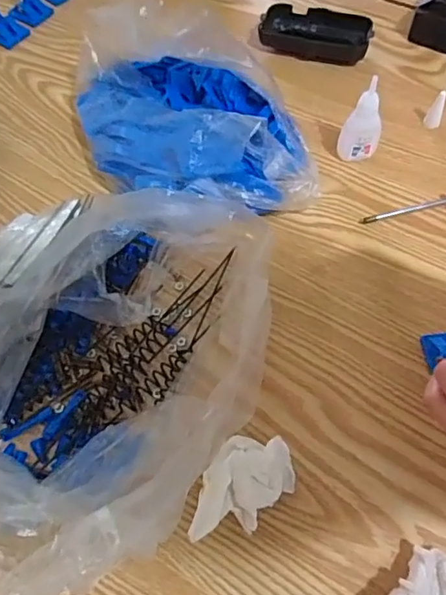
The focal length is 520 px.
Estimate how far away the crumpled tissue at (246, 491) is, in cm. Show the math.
Opposite edges: (285, 442), (188, 538)
Physical size ≈ 8.5 cm
Size in pixels = √((285 − 188)² + (538 − 442)²) = 136 px
Distance = focal length × physical size ÷ size in pixels = 520 × 8.5 ÷ 136 = 32.5 cm
